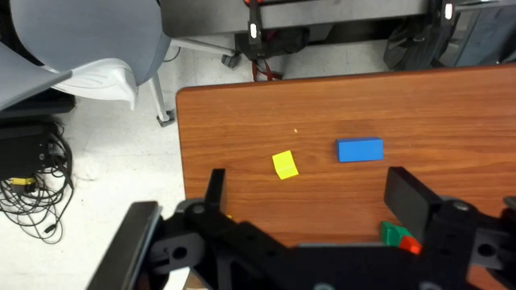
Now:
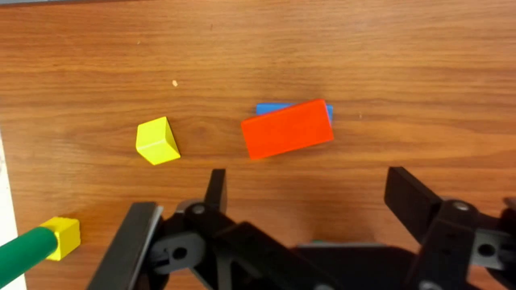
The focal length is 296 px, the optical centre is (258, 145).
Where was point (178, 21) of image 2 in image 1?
[298, 95]
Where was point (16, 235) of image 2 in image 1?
hidden
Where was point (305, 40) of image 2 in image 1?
[375, 104]
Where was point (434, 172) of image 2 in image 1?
[455, 177]
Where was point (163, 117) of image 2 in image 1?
[288, 150]
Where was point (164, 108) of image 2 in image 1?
[288, 145]
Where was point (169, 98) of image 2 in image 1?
[291, 139]
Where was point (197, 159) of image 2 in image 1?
[309, 175]
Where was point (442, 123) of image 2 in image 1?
[458, 148]
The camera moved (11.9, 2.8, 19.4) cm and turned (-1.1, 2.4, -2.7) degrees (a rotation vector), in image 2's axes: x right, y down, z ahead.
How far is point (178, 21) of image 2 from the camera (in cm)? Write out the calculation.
Same point in image 1: (298, 95)
Lens distortion: small
Without the rotation = (298, 95) rotated by (1.1, -2.4, 2.7) degrees = (288, 91)
Disparity in x = 288 − 178 = 110 px
Pixels from centre = 288 − 258 = 30 px
Depth = (focal length × move right − pixels from centre × move ahead) / disparity = (296 × 11.9 − 30 × 19.4) / 110 = (3522.4 − 582) / 110 = 2940.4 / 110 = 26.7 cm
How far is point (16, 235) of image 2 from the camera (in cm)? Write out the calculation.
Same point in image 1: hidden, so can't triangulate
Estimated depth ≈ 32.6 cm
